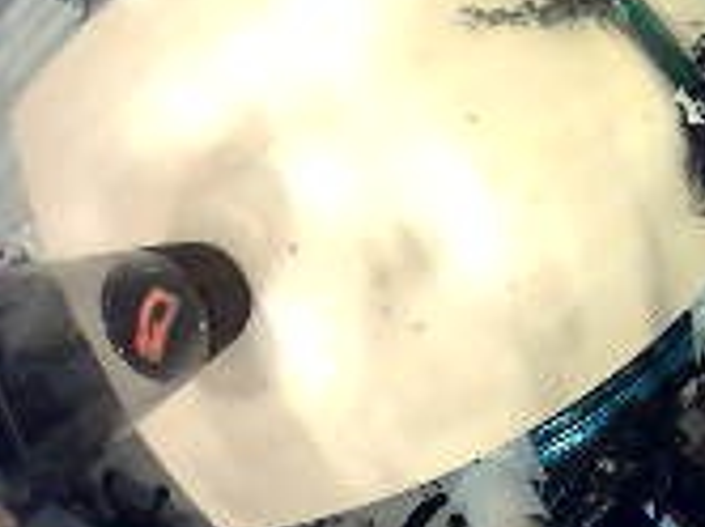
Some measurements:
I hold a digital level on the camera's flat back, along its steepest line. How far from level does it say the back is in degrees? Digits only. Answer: 7
